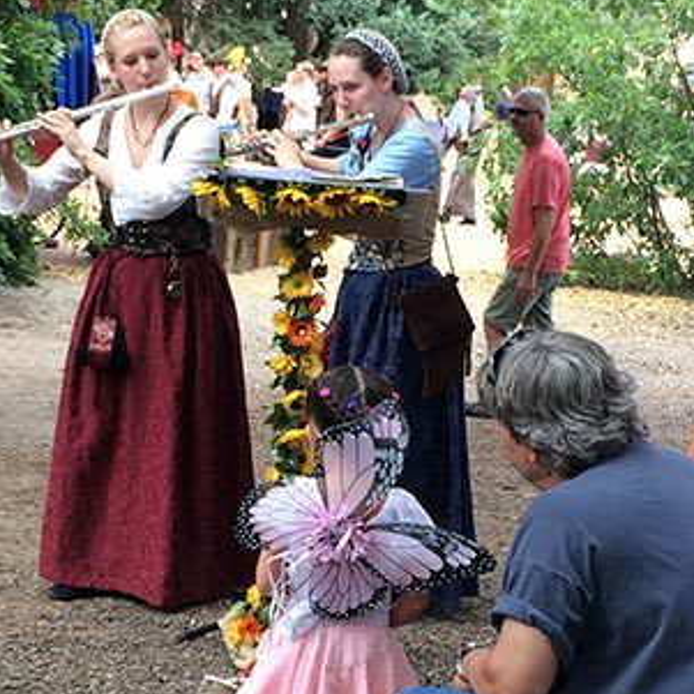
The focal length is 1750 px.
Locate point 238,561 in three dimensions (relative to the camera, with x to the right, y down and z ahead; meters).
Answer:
(-0.35, 0.70, 5.75)

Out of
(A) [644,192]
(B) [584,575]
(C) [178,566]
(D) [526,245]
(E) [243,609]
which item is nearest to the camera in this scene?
(B) [584,575]

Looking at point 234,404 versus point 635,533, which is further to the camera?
point 234,404

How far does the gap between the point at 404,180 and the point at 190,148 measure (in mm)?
679

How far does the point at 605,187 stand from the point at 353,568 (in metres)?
13.2

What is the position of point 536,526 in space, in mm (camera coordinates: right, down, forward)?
(334, 318, 3072)

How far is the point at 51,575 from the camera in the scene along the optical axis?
5761mm

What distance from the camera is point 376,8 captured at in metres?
25.4

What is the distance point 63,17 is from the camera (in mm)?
14558

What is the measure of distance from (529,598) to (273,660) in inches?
28.6

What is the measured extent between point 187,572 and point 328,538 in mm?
2238

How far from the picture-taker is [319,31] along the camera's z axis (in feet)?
83.4

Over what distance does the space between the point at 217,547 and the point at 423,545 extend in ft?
7.44

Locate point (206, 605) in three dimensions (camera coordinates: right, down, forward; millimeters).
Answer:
(-454, 835, 5672)

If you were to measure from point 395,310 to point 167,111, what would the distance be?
0.94 meters

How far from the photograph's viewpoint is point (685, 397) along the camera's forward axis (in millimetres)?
11299

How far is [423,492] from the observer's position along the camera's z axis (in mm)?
5521

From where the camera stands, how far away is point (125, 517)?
5.70 meters

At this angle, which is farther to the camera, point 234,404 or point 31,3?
point 31,3

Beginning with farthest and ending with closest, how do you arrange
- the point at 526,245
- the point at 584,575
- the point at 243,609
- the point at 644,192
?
the point at 644,192
the point at 526,245
the point at 243,609
the point at 584,575

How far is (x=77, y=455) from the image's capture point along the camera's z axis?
5.70 m

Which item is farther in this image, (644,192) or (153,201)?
(644,192)

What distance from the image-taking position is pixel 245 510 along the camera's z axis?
3671 millimetres
